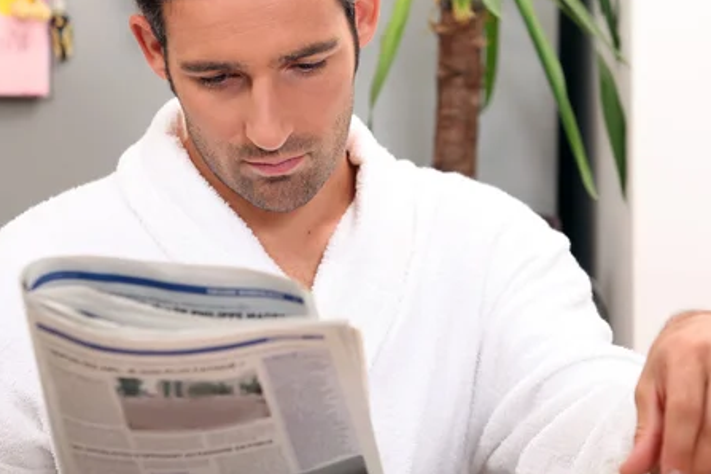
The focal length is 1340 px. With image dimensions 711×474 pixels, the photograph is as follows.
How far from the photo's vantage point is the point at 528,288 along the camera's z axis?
4.97 ft

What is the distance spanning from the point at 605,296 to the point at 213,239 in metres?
1.08

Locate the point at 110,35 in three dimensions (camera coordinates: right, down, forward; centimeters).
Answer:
(-43, -35, 236)

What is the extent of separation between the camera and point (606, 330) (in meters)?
1.43

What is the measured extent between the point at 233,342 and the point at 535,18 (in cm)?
149

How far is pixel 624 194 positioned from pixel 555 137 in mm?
315

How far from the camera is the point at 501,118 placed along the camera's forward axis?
2412mm

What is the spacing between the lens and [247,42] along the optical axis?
1.25 meters

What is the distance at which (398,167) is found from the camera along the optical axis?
157 cm

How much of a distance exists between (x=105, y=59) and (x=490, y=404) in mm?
1156

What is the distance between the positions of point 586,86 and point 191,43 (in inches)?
52.1

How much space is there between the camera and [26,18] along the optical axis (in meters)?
2.32

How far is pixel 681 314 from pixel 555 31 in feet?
4.55

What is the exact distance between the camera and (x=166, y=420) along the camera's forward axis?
2.85ft

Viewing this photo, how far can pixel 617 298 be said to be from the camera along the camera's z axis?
2223 mm

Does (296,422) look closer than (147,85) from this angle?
Yes

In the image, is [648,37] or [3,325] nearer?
[3,325]

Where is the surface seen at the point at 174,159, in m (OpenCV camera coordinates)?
(-0.20, -0.08, 1.47)

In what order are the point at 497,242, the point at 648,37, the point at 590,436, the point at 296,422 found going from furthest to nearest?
the point at 648,37 > the point at 497,242 > the point at 590,436 > the point at 296,422

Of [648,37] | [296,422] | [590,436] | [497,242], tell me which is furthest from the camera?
[648,37]

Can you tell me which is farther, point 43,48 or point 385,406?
point 43,48

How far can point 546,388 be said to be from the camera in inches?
54.7

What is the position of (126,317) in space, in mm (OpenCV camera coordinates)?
(-146, 51, 861)
